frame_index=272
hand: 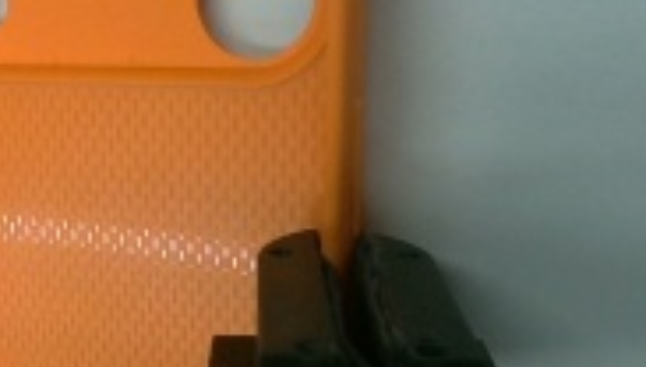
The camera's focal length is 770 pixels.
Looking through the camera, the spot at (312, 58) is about 4.1 in away.
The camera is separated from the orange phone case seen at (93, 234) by 4.0 in.
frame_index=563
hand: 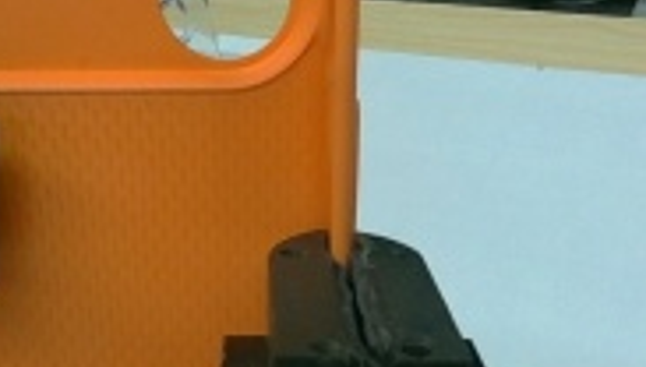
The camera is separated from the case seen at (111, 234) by 3.9 in.
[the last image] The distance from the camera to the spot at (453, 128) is 14.9 in.
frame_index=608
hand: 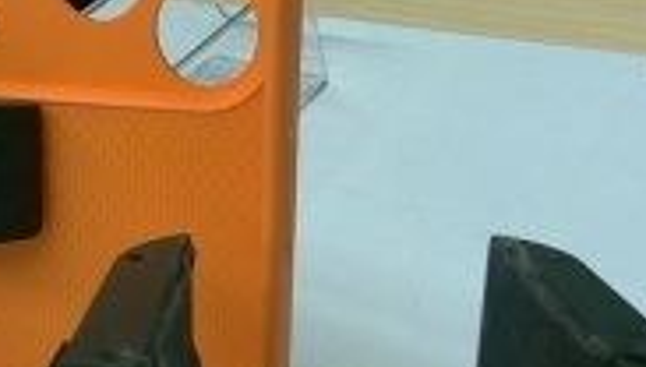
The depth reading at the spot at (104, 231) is 5.1 in.
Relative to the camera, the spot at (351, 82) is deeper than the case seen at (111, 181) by 12.1 in.
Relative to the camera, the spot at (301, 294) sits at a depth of 12.6 in.
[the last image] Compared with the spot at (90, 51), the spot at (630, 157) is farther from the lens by 8.6 in.
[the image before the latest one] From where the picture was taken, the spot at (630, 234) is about 12.1 in away.
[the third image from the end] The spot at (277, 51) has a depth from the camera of 4.2 in.
